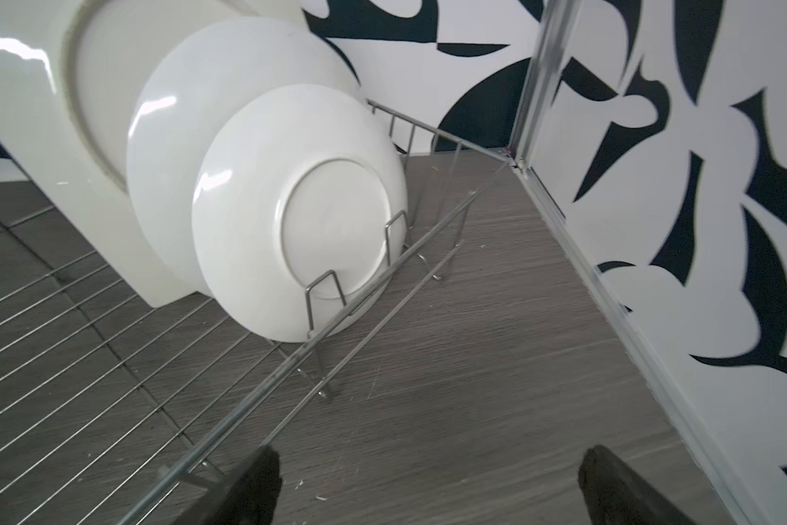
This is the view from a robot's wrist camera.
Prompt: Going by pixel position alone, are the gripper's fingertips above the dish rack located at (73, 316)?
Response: No.

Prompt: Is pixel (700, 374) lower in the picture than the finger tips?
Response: No.

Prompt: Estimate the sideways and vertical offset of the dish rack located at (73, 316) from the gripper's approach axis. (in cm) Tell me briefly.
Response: It's 31.7 cm left and 6.6 cm down.

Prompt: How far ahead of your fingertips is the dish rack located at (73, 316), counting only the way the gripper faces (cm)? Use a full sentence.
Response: Counting only the direction the gripper points, the dish rack located at (73, 316) is ahead of the jaw tips by 18.0 cm.

